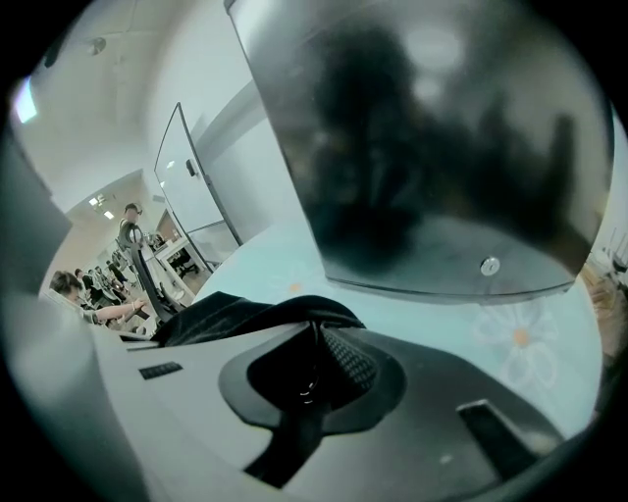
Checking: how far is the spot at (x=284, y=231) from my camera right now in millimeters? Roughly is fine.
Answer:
approximately 563 mm
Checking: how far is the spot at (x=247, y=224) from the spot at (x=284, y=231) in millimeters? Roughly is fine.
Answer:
approximately 947 mm
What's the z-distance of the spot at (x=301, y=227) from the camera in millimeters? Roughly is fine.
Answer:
approximately 532 mm
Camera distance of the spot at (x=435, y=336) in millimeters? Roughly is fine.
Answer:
approximately 129 mm
